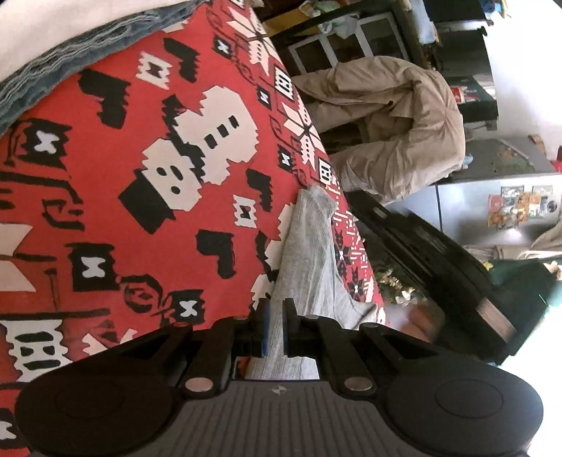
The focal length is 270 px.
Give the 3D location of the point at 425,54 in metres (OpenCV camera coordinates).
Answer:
(0.692, -0.849, 0.958)

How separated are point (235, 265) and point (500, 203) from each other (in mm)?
1491

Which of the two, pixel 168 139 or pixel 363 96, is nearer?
pixel 168 139

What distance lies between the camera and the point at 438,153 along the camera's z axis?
704 mm

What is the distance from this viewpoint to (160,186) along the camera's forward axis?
14.8 centimetres

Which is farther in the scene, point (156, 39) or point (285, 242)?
point (285, 242)

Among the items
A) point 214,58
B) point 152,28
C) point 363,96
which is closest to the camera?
point 152,28

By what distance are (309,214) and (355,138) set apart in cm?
82.1

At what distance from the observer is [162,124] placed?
151mm

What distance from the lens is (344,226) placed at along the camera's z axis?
0.39m

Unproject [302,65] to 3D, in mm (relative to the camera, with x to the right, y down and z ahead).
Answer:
(129, -964, 1386)

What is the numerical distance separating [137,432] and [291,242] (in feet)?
0.71

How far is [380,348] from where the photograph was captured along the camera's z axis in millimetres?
73

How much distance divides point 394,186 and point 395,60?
0.41 metres

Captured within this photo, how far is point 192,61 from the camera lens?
0.17 meters

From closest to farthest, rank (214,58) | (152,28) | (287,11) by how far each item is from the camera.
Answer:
1. (152,28)
2. (214,58)
3. (287,11)

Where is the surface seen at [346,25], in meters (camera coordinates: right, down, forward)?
(0.347, -1.086, 1.103)

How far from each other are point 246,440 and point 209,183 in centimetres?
16.5

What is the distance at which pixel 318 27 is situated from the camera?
1041 mm

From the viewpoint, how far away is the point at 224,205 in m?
0.20

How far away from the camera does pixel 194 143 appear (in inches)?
6.79

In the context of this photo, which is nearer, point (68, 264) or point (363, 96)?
point (68, 264)

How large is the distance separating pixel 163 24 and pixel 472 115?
6.063 ft
